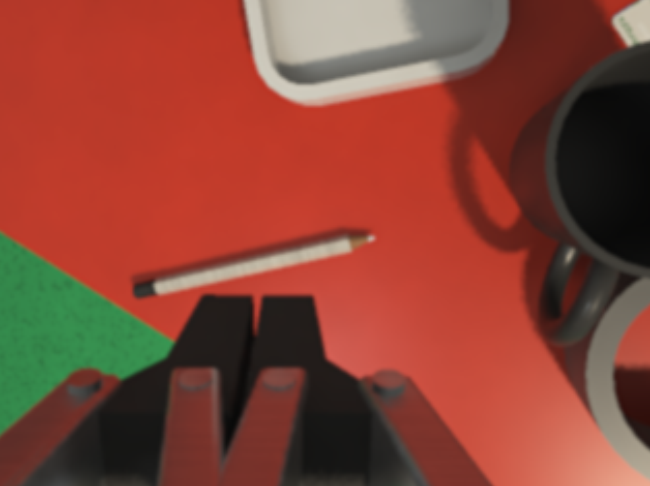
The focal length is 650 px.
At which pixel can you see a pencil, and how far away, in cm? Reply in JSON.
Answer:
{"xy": [249, 265], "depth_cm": 32.8}

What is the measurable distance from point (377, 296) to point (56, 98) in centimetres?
20.3

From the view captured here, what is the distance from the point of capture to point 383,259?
12.75 inches

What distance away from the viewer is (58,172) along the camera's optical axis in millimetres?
352

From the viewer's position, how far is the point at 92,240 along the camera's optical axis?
1.153 feet

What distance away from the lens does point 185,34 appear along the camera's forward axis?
0.332 metres

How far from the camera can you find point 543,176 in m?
0.207

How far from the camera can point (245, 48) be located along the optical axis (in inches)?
12.89

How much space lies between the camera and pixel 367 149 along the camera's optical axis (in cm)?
32.1

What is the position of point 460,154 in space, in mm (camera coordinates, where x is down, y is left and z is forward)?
(-43, -66, 313)

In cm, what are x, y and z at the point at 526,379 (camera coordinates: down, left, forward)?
(6.6, -9.8, 31.6)

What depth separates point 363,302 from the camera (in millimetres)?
328
